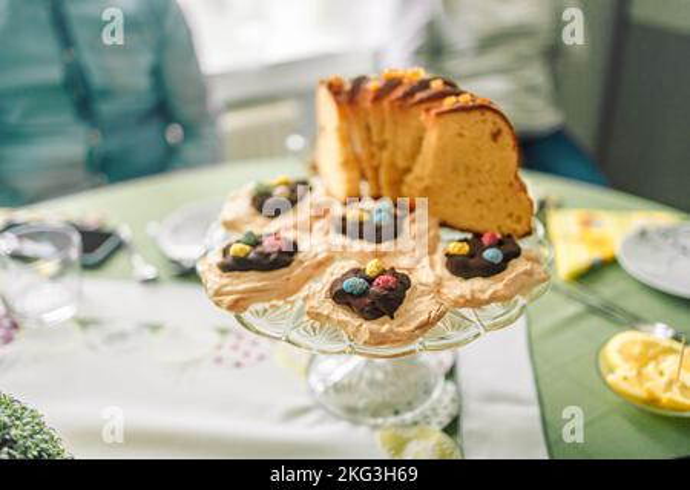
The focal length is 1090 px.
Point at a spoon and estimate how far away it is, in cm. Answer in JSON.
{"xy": [615, 311], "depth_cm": 100.3}
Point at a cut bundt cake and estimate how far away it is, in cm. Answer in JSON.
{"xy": [422, 149], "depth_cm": 93.8}
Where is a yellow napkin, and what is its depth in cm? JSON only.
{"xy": [594, 236], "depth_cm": 110.6}
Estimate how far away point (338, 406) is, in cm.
92.2
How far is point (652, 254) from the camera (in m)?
1.07
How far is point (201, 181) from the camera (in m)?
1.26
